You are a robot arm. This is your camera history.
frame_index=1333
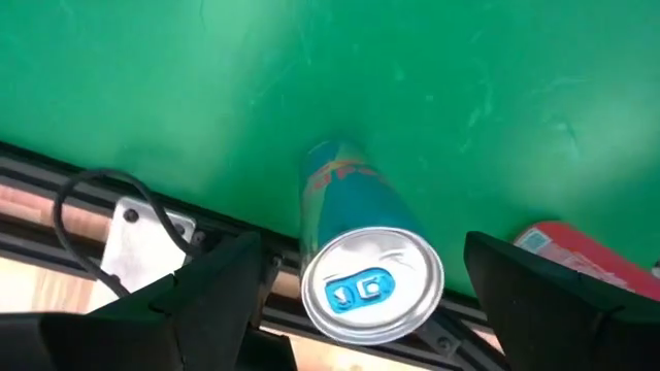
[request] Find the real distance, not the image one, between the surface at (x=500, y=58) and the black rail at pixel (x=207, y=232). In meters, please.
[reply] Roughly 0.236 meters.
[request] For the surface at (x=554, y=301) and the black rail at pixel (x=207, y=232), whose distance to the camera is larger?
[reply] The black rail at pixel (x=207, y=232) is the more distant one.
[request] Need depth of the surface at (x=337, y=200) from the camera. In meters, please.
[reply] The surface at (x=337, y=200) sits about 0.133 meters away.
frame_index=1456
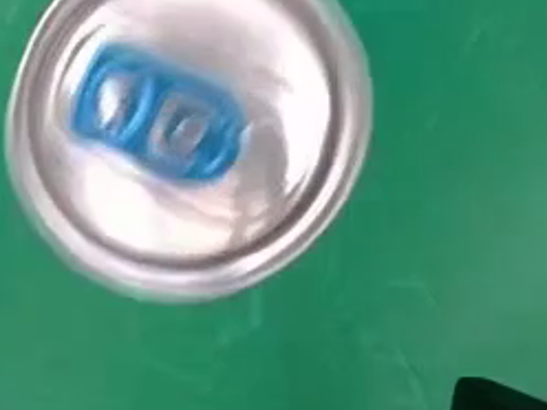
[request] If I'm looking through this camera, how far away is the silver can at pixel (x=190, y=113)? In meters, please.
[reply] It's about 0.240 meters away.
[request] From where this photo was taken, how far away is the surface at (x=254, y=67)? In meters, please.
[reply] I'd say 0.242 meters.
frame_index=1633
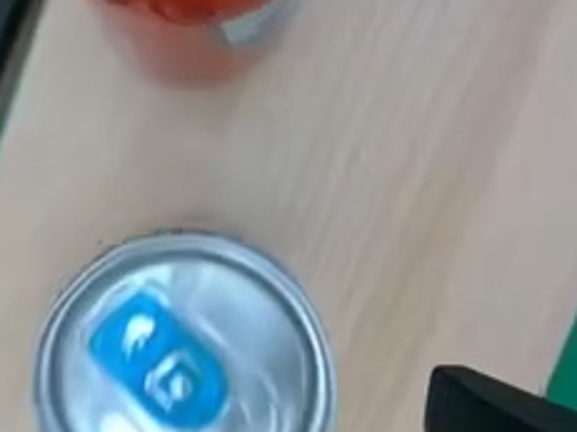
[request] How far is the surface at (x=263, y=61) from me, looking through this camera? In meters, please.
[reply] It's about 0.283 meters away.
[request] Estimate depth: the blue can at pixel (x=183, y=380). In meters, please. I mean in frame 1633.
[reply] It's about 0.146 meters away.
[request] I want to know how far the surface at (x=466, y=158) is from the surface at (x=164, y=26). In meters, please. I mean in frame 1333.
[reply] 0.223 meters or so.
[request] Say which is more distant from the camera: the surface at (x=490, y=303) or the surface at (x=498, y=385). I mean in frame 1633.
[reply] The surface at (x=490, y=303) is farther.
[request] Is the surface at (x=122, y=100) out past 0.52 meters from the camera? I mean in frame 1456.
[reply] No
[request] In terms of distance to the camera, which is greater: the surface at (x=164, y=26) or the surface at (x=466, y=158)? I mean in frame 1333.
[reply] It's the surface at (x=466, y=158).
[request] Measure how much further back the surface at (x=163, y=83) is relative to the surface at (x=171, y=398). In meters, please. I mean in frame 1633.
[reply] It's 0.132 meters deeper.
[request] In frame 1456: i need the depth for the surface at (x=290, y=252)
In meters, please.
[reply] 0.266 meters, roughly.
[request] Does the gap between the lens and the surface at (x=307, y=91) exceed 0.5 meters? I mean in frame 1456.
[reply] No
